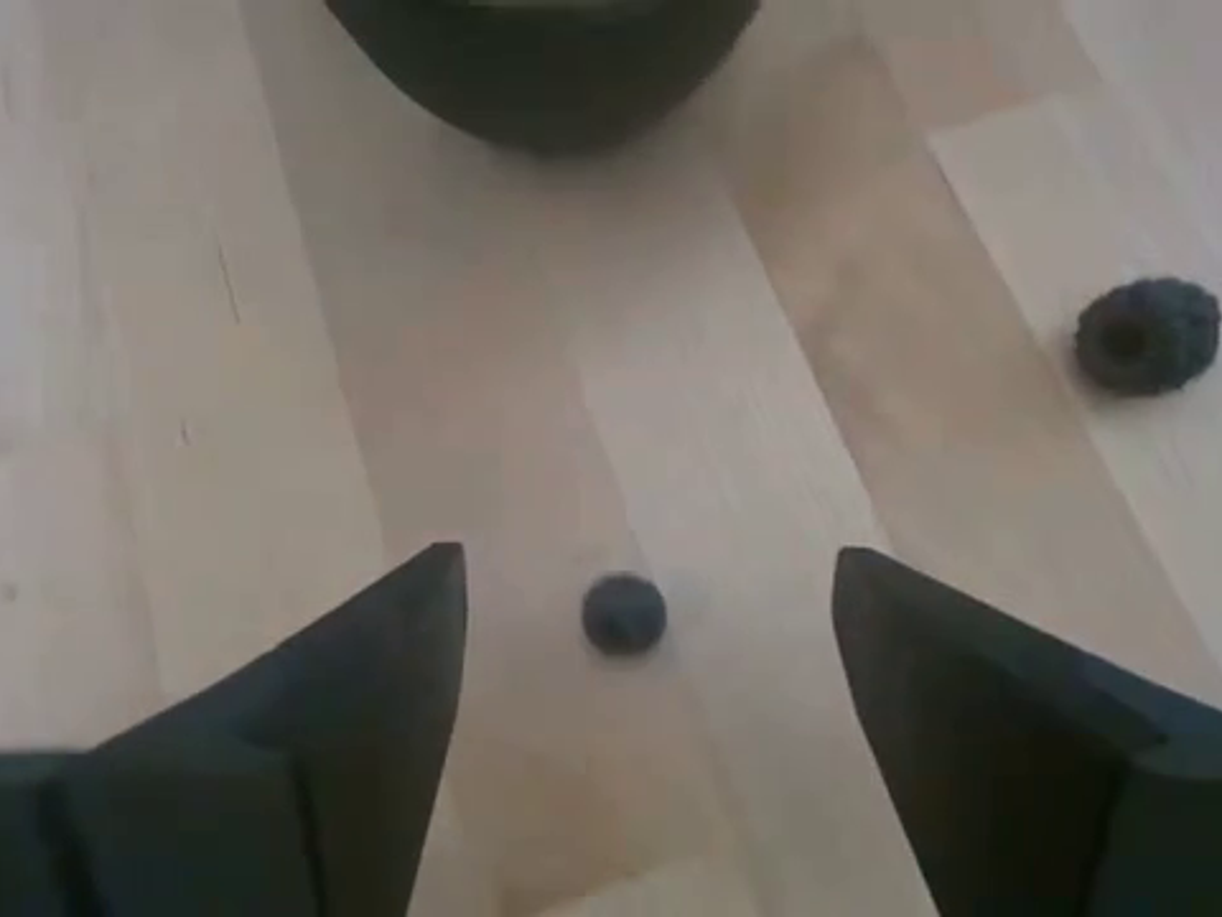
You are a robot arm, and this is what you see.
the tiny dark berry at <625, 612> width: 0.6 in
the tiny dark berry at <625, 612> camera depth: 6.0 in
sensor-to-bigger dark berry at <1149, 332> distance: 6.2 in
